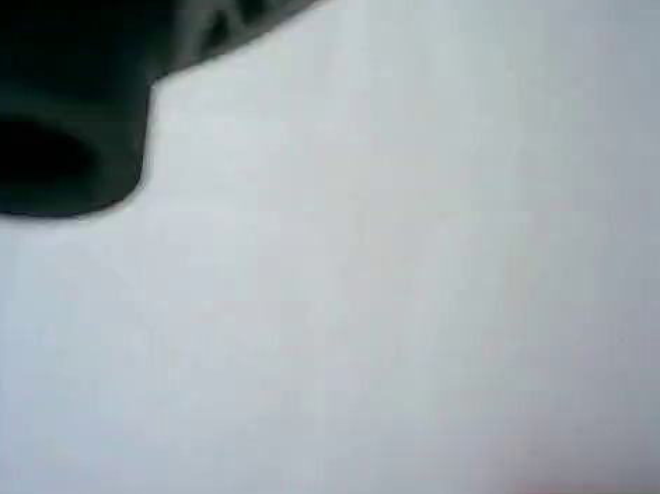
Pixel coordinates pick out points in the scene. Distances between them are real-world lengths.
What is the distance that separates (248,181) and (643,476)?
0.207 m

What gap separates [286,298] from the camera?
25.9 centimetres

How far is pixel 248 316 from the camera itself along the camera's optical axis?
0.852ft

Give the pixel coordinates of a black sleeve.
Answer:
(14, 146)

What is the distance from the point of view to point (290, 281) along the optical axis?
0.847ft

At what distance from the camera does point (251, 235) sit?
25.5cm

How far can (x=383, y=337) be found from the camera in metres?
0.262

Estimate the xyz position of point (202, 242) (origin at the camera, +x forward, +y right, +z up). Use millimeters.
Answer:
(255, -51, 2)

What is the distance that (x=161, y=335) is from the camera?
26.0 centimetres

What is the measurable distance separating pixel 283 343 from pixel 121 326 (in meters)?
0.067

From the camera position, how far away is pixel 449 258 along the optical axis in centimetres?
25.8

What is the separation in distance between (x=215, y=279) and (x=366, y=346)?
2.67 inches

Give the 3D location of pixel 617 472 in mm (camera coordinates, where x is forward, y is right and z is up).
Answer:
(272, 121, -95)

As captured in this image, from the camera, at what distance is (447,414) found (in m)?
0.267

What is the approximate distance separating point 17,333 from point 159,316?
58 mm
